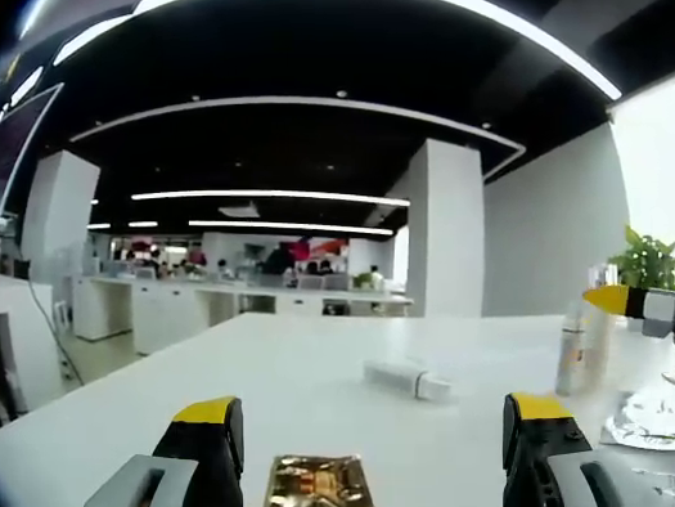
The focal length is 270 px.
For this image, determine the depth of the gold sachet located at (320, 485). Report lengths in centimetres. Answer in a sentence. The estimated depth of the gold sachet located at (320, 485) from the camera is 12.8 cm.
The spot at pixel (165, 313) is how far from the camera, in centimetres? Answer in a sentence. The estimated depth of the spot at pixel (165, 313) from the camera is 225.3 cm.
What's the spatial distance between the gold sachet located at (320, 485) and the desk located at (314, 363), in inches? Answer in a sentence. Taking depth into account, the gold sachet located at (320, 485) and the desk located at (314, 363) are 11.7 in apart.
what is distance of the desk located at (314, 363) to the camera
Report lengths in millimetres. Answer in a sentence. The desk located at (314, 363) is at a depth of 422 mm.
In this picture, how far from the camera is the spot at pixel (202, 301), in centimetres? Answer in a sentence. The spot at pixel (202, 301) sits 241.9 cm from the camera.
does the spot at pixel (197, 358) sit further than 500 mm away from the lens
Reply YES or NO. NO
